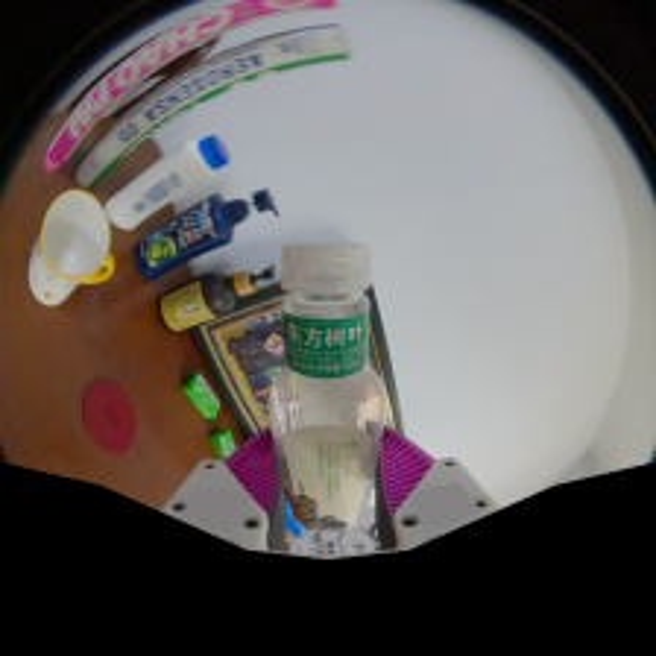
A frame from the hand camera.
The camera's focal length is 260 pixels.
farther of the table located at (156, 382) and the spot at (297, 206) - The spot at (297, 206)
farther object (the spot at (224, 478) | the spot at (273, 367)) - The spot at (273, 367)
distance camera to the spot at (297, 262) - 8.8 cm
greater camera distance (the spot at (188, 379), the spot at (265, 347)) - The spot at (265, 347)
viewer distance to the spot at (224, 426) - 44.2 cm
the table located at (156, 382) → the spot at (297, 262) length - 34.3 cm
